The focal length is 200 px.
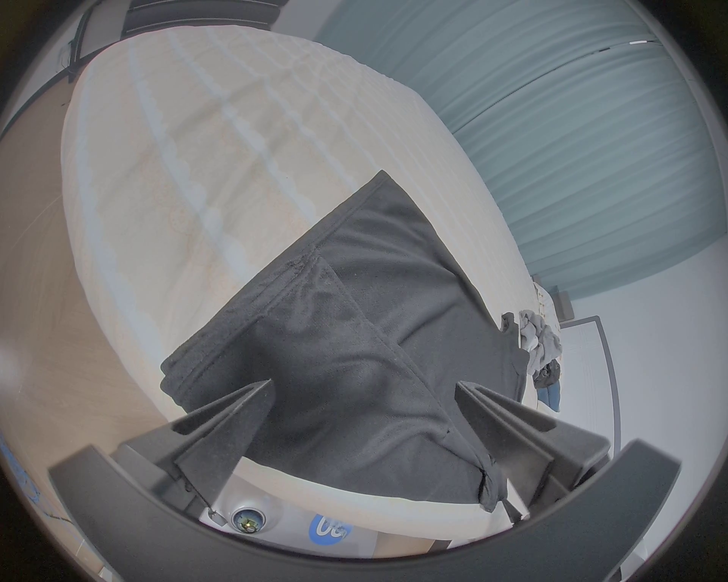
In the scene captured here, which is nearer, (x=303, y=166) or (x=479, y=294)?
(x=303, y=166)

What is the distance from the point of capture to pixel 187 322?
3.59 inches

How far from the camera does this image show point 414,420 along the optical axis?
16.1 cm

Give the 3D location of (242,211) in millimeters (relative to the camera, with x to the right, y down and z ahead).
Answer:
(-90, -60, 127)

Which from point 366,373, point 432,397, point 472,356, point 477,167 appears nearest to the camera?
point 366,373

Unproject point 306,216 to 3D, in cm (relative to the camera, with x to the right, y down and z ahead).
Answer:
(-5.0, -6.5, 16.1)

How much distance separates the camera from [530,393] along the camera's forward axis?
50.5 centimetres

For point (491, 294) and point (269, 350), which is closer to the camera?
point (269, 350)

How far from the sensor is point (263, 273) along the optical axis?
12.5cm

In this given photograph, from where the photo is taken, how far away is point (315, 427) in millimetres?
117

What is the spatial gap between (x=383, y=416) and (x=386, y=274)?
0.130m

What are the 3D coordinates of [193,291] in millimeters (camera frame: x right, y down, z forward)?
(-104, 0, 97)

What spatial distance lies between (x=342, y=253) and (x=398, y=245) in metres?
0.082

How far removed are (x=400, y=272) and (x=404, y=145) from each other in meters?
0.315

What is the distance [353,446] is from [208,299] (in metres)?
0.144

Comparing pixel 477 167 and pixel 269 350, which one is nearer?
pixel 269 350

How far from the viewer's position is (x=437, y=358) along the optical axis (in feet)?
0.684

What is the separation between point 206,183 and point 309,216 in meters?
0.089

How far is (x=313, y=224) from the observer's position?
0.538 feet

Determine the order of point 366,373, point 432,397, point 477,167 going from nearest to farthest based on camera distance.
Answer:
point 366,373, point 432,397, point 477,167

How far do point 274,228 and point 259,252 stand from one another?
0.024 metres

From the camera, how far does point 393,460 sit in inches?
5.43

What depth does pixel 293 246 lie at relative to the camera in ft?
0.470
